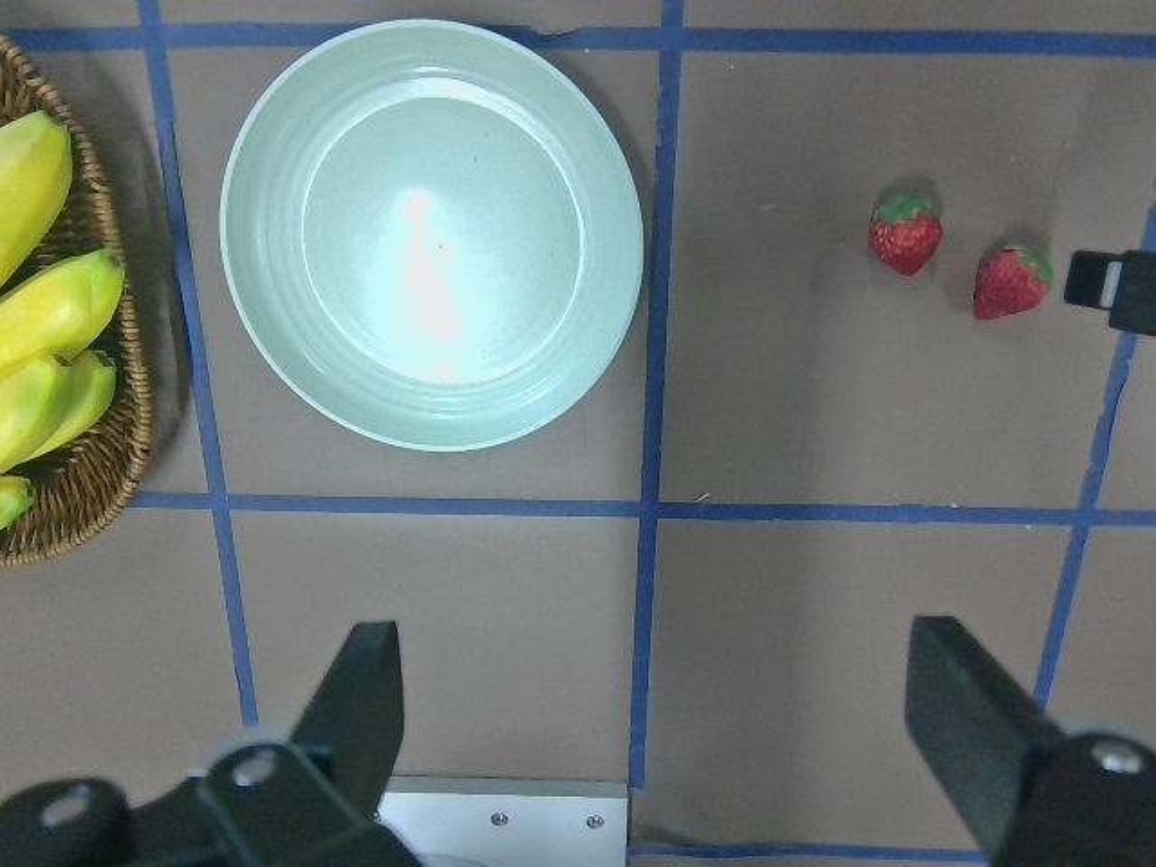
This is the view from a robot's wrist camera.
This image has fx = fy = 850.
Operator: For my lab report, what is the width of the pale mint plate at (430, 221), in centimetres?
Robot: 19.6
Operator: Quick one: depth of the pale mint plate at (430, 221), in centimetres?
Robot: 40.9
